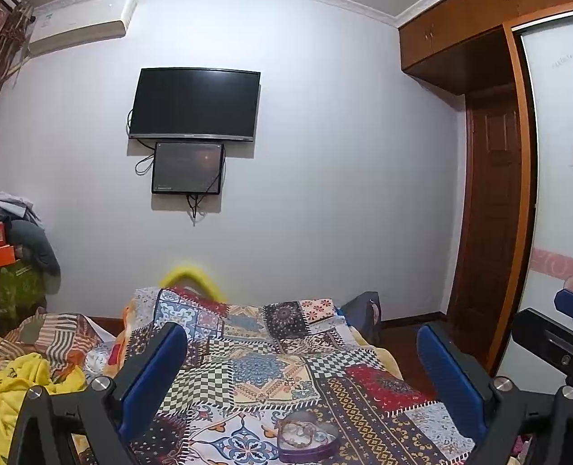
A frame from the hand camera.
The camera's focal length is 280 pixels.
Question: Depth reading at the wooden door at (496, 227), in m? Use a full sentence.
Answer: The estimated depth of the wooden door at (496, 227) from the camera is 1.61 metres.

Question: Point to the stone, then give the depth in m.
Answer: This photo doesn't show any stone.

Question: How far is the purple heart-shaped tin at (307, 441) to pixel (174, 105), in m? Use a full sentence.
Answer: Taking depth into account, the purple heart-shaped tin at (307, 441) and pixel (174, 105) are 1.60 metres apart.

Question: From the camera, how far is pixel (114, 252), in m? Use a full sentence.
Answer: The distance from the camera to pixel (114, 252) is 1.43 metres.

Question: Does the camera see the patterned bedspread at (257, 371) at a greater distance than pixel (135, 59)?
Answer: no

